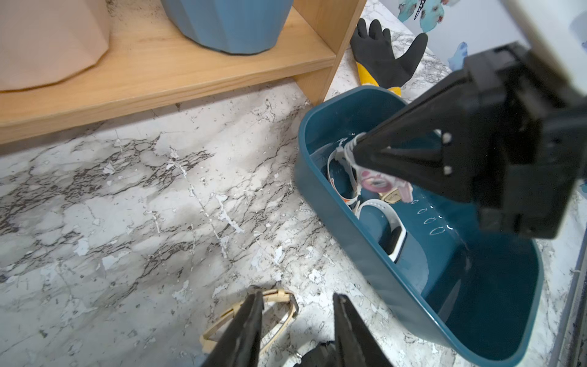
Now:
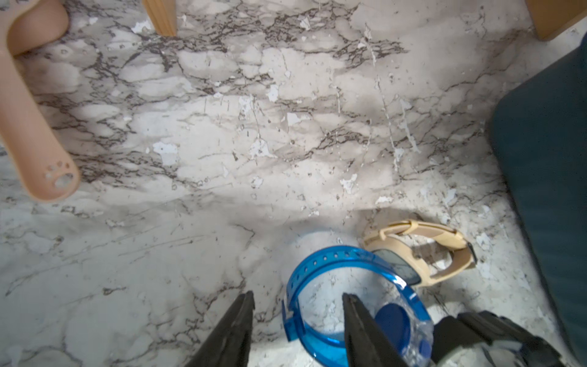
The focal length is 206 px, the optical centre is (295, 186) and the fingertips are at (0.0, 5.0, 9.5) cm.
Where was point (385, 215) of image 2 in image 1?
[224, 302]
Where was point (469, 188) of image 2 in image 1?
[292, 239]
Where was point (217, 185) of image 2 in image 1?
out of view
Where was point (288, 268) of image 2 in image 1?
out of view
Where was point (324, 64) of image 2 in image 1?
[135, 196]
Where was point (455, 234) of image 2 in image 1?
[278, 293]
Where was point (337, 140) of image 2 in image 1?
[162, 258]
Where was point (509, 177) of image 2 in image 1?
[320, 215]
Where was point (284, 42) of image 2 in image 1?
[88, 194]
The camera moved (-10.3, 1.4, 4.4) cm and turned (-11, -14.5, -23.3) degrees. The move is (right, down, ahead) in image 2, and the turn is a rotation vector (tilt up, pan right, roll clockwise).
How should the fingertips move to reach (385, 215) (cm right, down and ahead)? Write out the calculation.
Same point in image 1: (224, 302)
Lens distortion: small
Without the rotation = (224, 302) rotated by (11, 14.5, 23.3) degrees = (254, 227)
Parallax in x = 254 − 385 = -131 px
Pixels from centre = 254 − 295 = -41 px
Depth = (focal length × move right − pixels from centre × move ahead) ÷ parallax = (206 × (-10.3) − (-41) × 4.4) ÷ (-131) = (-2121.8 − (-180.4)) ÷ (-131) = -1941.4 ÷ (-131) = 14.8 cm
Right of the camera ≈ 6.5 cm
Down from the camera ≈ 1.9 cm
Offset = (right, down, depth) − fingertips = (6.5, 1.9, 14.8) − (0.0, 5.0, 9.5) = (6.5, -3.1, 5.3) cm
Between the fingers? no
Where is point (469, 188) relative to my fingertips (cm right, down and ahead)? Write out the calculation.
Same point in image 1: (292, 239)
Lens distortion: small
Without the rotation = (292, 239) rotated by (11, 14.5, 23.3) degrees = (330, 205)
Parallax in x = 330 − 469 = -139 px
Pixels from centre = 330 − 295 = 35 px
Depth = (focal length × move right − pixels from centre × move ahead) ÷ parallax = (206 × (-10.3) − 35 × 4.4) ÷ (-139) = (-2121.8 − 154) ÷ (-139) = -2275.8 ÷ (-139) = 16.4 cm
Right of the camera = (x − centre x) × depth ÷ focal length = (469 − 295) × 16.4 ÷ 206 = 13.9 cm
Down from the camera = (y − centre y) × depth ÷ focal length = (188 − 186) × 16.4 ÷ 206 = 0.2 cm
Offset = (right, down, depth) − fingertips = (13.9, 0.2, 16.4) − (0.0, 5.0, 9.5) = (13.9, -4.8, 6.9) cm
Between the fingers? no
